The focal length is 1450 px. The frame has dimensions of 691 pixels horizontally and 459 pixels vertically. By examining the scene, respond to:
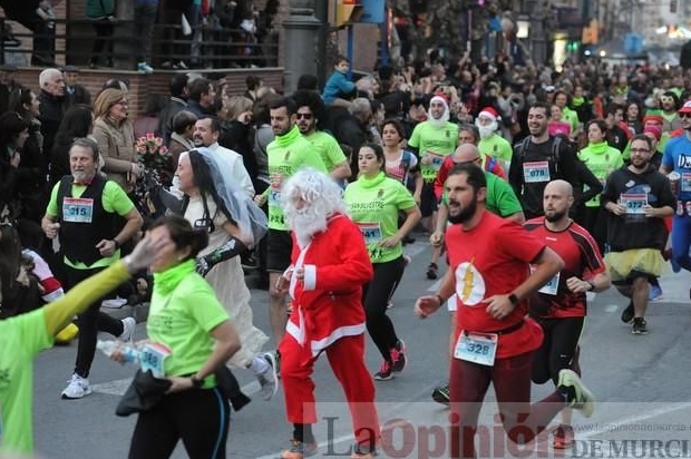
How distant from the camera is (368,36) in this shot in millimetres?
29541

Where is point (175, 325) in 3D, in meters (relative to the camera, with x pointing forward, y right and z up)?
(6.27, -0.74, -0.42)

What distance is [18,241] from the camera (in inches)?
401

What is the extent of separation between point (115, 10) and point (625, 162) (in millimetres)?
6379

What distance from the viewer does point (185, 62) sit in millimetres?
19095

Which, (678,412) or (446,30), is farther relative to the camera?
(446,30)

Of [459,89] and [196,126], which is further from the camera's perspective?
[459,89]

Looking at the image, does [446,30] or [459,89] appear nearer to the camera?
[459,89]

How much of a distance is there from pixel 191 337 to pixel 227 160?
4.18 meters

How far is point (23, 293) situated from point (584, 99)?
64.1 ft

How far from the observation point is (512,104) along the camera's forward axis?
26210mm

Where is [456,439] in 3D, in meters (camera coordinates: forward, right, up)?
(7.22, 0.55, -1.05)

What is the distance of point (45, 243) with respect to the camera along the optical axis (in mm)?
12325

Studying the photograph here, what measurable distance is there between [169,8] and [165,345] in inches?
531

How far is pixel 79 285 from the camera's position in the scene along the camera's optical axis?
5573 mm

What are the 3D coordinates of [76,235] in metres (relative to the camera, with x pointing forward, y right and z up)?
(9.67, -1.80, -0.04)

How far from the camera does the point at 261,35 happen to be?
73.9 ft

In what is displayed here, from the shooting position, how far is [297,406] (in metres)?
8.00

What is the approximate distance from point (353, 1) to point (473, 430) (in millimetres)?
12244

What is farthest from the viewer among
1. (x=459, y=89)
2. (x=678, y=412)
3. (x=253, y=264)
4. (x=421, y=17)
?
(x=421, y=17)

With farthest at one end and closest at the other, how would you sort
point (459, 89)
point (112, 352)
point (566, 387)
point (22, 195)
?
1. point (459, 89)
2. point (22, 195)
3. point (566, 387)
4. point (112, 352)

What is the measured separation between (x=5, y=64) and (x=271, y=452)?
1060 cm

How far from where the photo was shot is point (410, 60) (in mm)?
32962
